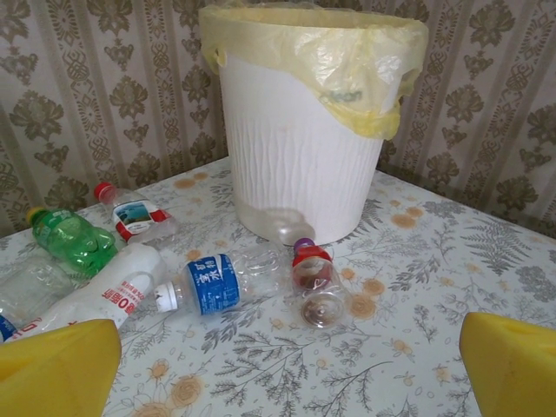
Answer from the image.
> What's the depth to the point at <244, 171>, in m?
Approximately 0.479 m.
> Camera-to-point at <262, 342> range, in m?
0.375 m from the camera.
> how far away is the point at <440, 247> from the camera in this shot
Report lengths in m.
0.526 m or so.
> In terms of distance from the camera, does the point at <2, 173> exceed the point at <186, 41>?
No
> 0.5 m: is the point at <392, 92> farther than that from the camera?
No
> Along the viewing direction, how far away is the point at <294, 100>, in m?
It's 0.376 m away.
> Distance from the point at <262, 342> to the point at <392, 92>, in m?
Straight line: 0.324 m.
